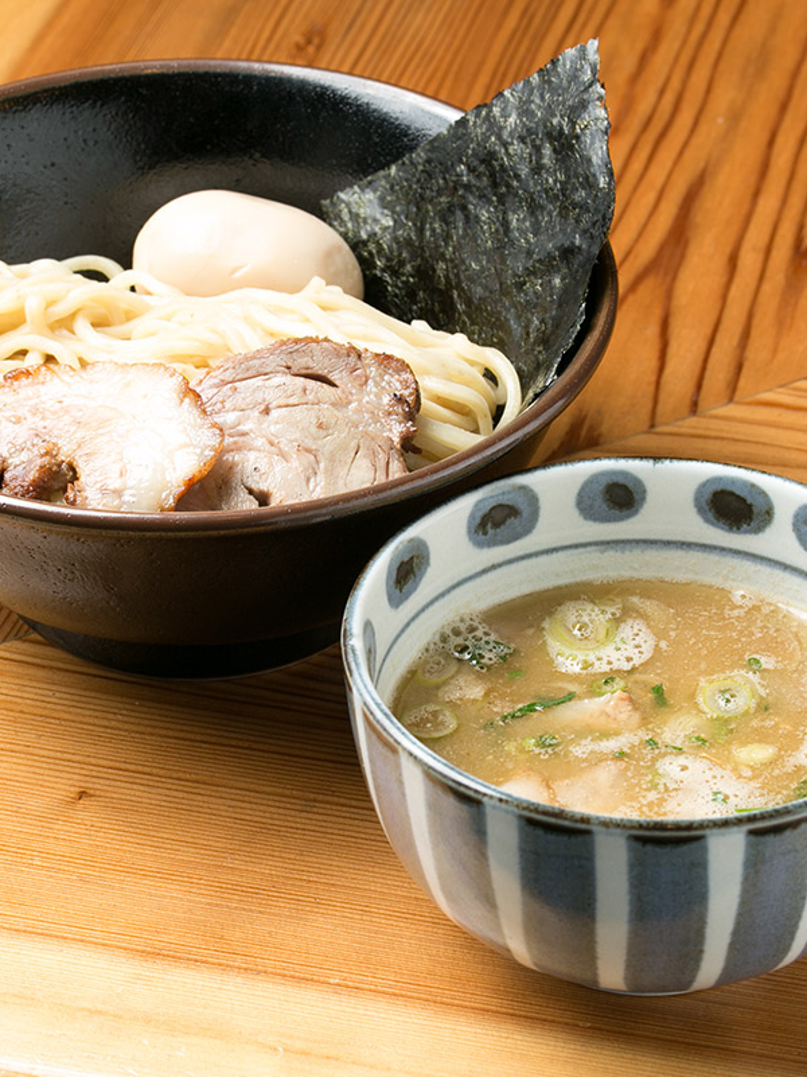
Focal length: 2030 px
camera to the soft-boiled egg at pixel column 242, row 247 distance pls
Give it in mm.
550mm from the camera.
What's the distance to the bowl foot base at pixel column 193, row 653 from the camera position? Give it in mm.
Approximately 459mm.
What is the distance between the camera and the chashu pork slice at pixel column 304, row 423? Give it in mm.
The depth is 464mm.
Distance from camera to the nori seaweed sheet at pixel column 495, row 218 minus distance to the sliced green onion at pixel column 580, row 626: what is it? Give it in mm.
Just about 121mm.
Checking: how far is the point at column 205, row 688 from my camera right now? Give it in mm.
465mm from the camera.
The point at column 214, row 213 or the point at column 478, row 552: which one is farther away from the camera?
The point at column 214, row 213.
In three-dimensional space, how far apart are the soft-boiled egg at pixel column 242, row 247 and the bowl foot base at pixel column 193, row 653? Give it in mm.
About 139mm, straight-line.
